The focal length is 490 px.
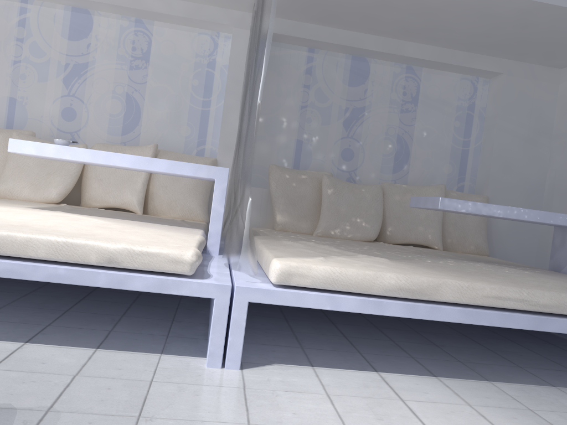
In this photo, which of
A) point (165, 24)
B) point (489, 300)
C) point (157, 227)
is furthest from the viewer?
point (165, 24)

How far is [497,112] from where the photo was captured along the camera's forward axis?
13.2 ft

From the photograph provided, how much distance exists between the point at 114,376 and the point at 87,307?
87 centimetres

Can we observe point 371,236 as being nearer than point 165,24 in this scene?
Yes

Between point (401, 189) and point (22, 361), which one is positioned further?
point (401, 189)

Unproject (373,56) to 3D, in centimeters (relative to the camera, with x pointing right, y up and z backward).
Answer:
(73, 127, -398)

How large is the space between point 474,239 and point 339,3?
6.64 ft

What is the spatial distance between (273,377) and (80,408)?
654mm

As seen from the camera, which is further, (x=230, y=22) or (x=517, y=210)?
(x=230, y=22)

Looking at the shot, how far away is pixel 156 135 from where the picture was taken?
383 centimetres

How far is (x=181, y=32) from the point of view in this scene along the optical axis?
12.6 feet

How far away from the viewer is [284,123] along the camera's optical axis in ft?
13.0

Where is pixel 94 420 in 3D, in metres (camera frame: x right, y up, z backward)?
(-0.48, -0.53, -1.24)

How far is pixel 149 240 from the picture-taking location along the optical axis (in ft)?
6.16

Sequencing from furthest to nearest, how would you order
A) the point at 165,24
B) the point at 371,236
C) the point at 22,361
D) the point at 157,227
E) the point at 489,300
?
the point at 165,24
the point at 371,236
the point at 157,227
the point at 489,300
the point at 22,361

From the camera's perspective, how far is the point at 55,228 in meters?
1.85

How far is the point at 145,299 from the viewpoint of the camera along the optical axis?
2636 millimetres

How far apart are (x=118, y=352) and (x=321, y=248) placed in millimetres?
1047

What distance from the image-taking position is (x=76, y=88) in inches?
147

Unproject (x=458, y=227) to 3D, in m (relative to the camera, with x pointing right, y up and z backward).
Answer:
(1.36, -0.11, -3.81)

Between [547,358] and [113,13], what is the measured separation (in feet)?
12.1

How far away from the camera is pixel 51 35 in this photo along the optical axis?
12.2ft

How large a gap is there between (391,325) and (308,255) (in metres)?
0.99
